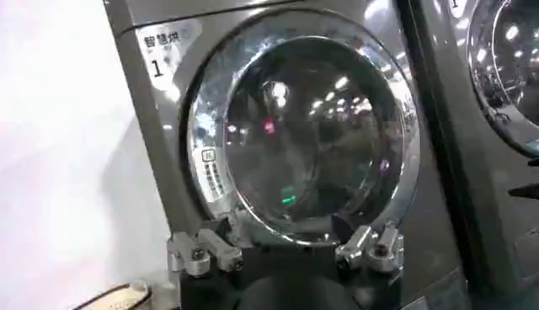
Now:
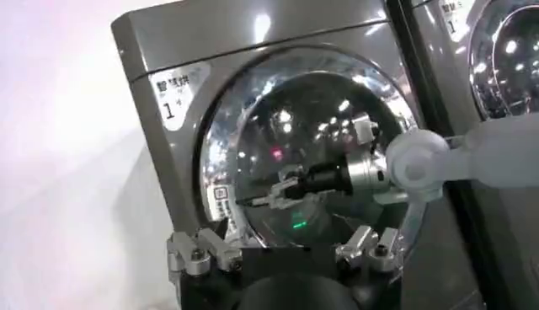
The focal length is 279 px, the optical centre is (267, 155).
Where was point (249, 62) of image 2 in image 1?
[243, 22]
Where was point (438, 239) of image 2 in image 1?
[426, 218]
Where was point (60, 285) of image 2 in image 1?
[42, 256]
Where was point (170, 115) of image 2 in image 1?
[158, 73]
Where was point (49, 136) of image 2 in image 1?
[31, 102]
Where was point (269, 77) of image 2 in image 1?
[263, 38]
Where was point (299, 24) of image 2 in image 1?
out of view
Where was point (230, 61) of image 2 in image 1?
[223, 21]
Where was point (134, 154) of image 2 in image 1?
[122, 126]
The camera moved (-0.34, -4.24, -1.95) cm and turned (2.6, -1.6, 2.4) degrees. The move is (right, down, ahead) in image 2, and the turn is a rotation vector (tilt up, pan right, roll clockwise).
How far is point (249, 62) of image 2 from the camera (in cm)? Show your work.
In image 1: (243, 22)
Lens distortion: small
With the camera's turn undone = (243, 22) rotated by (-2.6, 1.6, -2.4) degrees = (246, 38)
Parallax in y = 38 - 62 = -24 px
Pixels from centre = 38 - 155 = -117 px
Depth = (focal length * move down - pixels from centre * move ahead) / parallax = (279 * (-4.24) - (-117) * (-1.95)) / (-24) = (-1182.96 - 228.15) / (-24) = -1411.11 / (-24) = 58.8 cm
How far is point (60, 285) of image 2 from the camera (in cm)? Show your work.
In image 1: (42, 256)
Lens distortion: small
With the camera's turn undone = (42, 256) rotated by (-2.6, 1.6, -2.4) degrees = (55, 277)
Parallax in y = 277 - 285 = -8 px, too small to triangulate
Depth by eye ~ 116.9 cm
